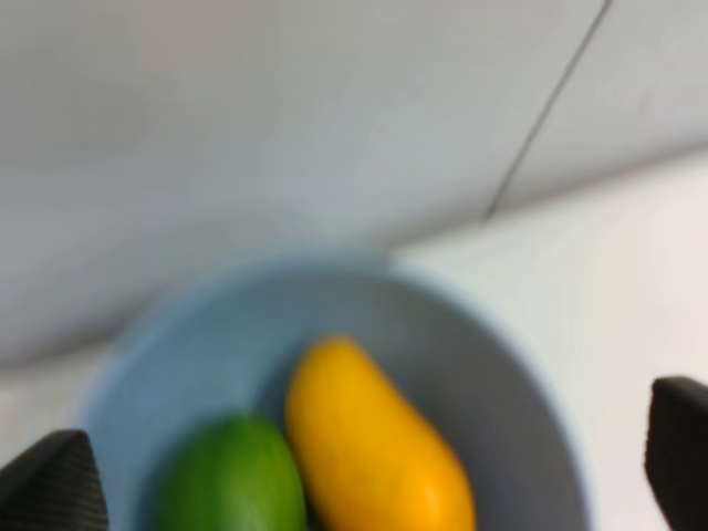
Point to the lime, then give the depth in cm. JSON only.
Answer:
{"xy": [233, 481], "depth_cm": 26.6}

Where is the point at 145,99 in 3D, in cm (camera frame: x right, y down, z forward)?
(-7.5, -5.9, 24.4)

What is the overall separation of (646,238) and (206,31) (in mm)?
357

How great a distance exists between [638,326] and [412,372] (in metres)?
0.172

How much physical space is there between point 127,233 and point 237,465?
0.380ft

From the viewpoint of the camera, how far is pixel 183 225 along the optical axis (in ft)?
1.053

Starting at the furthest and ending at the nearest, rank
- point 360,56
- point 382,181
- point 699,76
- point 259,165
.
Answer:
point 699,76 → point 382,181 → point 259,165 → point 360,56

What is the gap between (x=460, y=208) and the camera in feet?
1.451

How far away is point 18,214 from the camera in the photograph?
267 millimetres

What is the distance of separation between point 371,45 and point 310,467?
18.1 cm

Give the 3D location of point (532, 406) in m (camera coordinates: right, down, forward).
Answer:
(0.084, 0.068, 0.316)

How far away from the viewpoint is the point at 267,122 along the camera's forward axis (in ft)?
0.932

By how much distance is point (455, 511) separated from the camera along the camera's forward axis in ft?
0.939

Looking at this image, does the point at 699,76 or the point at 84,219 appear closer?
the point at 84,219

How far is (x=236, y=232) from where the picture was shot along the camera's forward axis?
0.347m

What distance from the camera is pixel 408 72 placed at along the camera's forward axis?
29.8cm

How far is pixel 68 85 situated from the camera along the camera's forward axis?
0.737 feet

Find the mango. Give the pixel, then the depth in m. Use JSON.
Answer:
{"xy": [376, 444], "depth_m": 0.292}

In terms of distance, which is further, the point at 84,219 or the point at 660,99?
the point at 660,99

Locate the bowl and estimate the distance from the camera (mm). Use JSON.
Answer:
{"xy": [509, 387], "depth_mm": 322}
